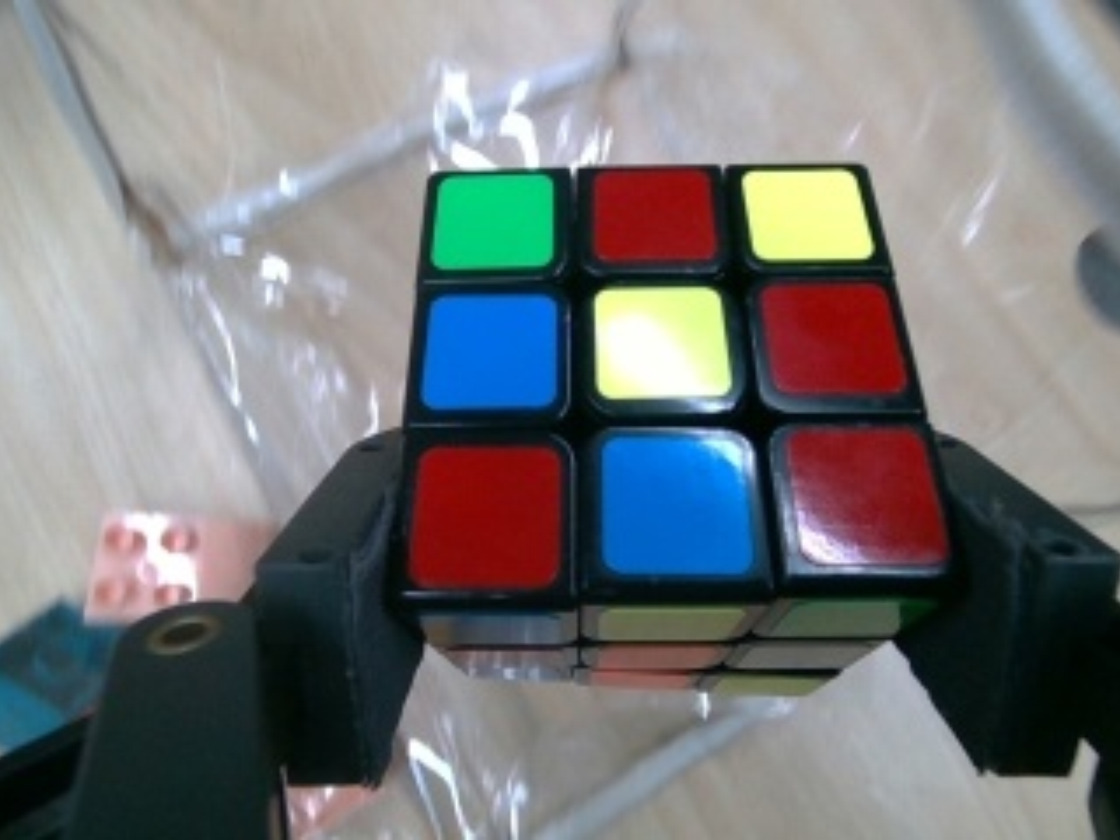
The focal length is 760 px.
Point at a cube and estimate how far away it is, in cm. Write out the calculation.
Location: (663, 376)
Endpoints: (407, 430), (929, 430)
Apparent span = 929 - 407 = 522 px
Physical span ≈ 5.5 cm
Distance from the camera = focal length * physical span / apparent span = 760 * 5.5 / 522 = 8.0 cm
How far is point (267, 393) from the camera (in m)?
0.26
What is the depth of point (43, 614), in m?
0.22
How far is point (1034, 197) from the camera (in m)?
0.32
